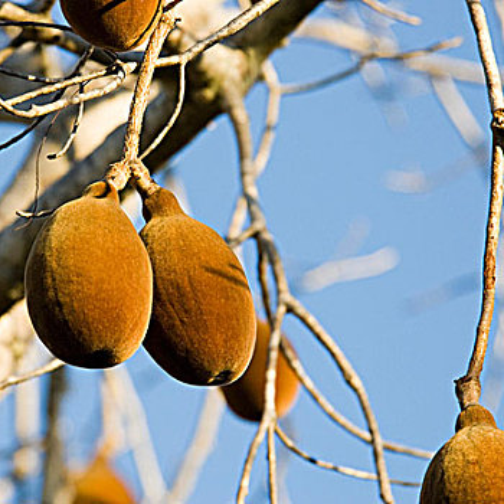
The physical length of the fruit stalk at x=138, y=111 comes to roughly 12 cm.
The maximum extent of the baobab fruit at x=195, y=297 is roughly 14 cm.
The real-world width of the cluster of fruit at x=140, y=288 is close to 15 cm.
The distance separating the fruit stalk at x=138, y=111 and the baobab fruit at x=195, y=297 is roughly 13 cm.
